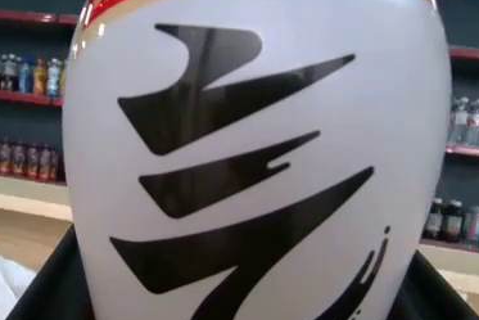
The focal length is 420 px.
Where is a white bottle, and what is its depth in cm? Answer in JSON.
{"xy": [252, 193], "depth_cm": 6.1}
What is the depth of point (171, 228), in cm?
6.4
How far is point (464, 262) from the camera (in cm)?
47.8
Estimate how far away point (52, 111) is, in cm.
208.2
